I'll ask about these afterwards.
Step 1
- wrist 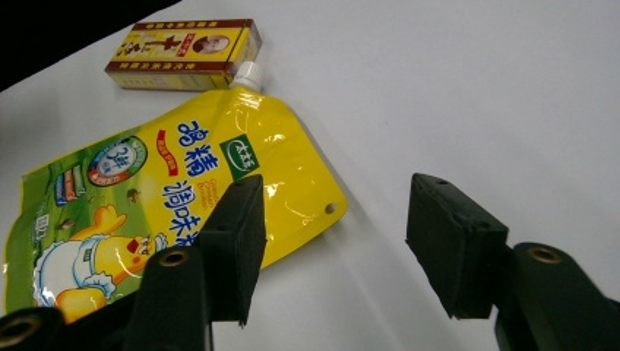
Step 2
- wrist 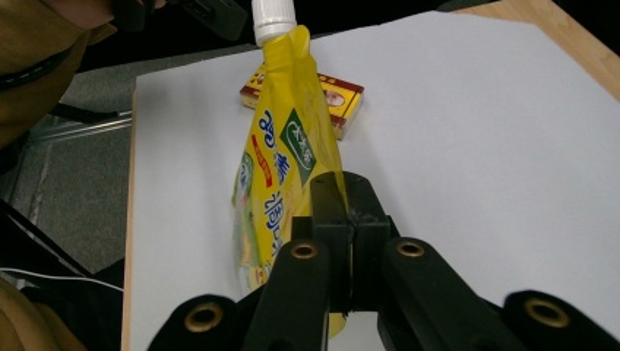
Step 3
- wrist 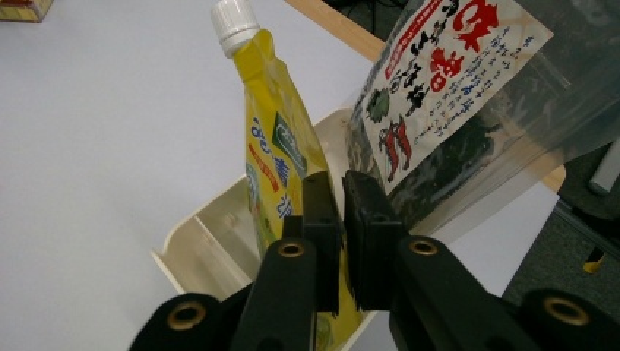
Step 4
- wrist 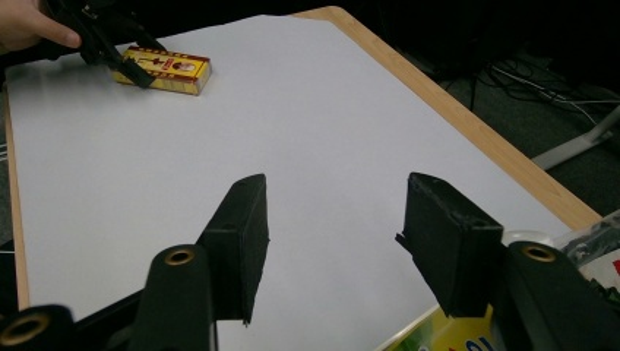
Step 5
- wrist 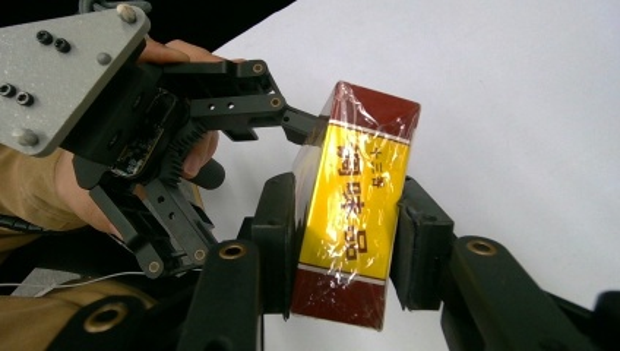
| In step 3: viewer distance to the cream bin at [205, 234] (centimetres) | 26.0 |
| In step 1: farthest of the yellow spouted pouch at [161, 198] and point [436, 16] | point [436, 16] |
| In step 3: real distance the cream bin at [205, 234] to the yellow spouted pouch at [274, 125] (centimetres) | 15.6 |
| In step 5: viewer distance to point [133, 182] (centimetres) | 15.8 |
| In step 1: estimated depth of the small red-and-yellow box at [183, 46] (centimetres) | 25.6 |
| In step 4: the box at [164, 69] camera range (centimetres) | 43.2 |
